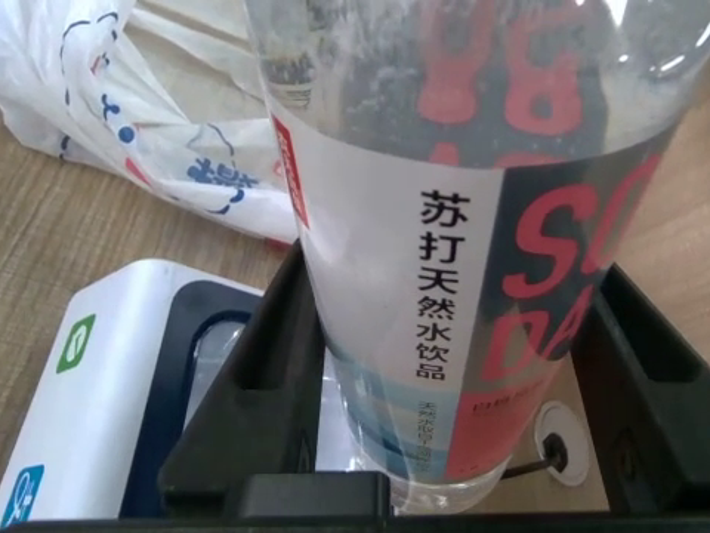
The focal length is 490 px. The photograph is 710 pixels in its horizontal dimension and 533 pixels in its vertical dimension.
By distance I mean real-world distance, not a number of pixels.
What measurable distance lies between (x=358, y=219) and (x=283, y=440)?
3.4 centimetres

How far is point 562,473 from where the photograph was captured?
331 mm

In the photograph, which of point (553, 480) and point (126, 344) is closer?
point (126, 344)

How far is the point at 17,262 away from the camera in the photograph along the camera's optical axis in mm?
202

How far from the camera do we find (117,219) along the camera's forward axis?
0.759ft

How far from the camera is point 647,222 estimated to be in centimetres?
41.9

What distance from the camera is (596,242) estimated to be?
0.210 ft

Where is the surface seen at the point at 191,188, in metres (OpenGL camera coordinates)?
(-0.059, 0.028, -0.183)

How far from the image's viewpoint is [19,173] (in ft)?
0.712

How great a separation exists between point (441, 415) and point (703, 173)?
40.5 cm

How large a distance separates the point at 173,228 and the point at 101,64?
84mm

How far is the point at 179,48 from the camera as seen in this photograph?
282mm

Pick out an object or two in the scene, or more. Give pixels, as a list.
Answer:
- clear soda water bottle [474, 252]

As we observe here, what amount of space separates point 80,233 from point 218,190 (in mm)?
77

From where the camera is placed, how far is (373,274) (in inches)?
2.75

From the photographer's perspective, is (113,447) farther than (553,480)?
No

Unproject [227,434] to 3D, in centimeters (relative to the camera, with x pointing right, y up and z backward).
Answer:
(-1.8, -2.4, -7.2)

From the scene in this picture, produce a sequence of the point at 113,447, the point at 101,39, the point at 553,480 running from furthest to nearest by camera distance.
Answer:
1. the point at 553,480
2. the point at 101,39
3. the point at 113,447
